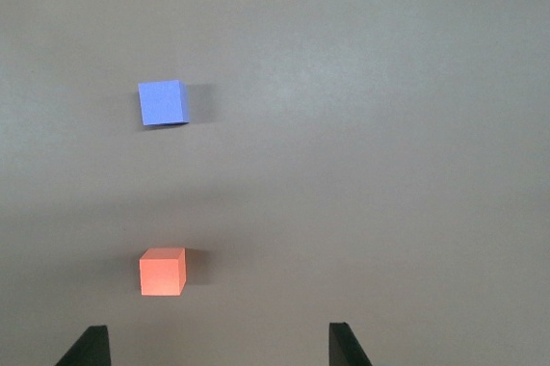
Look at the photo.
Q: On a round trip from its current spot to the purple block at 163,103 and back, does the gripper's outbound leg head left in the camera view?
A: Yes.
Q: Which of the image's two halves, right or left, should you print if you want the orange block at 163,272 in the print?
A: Left.
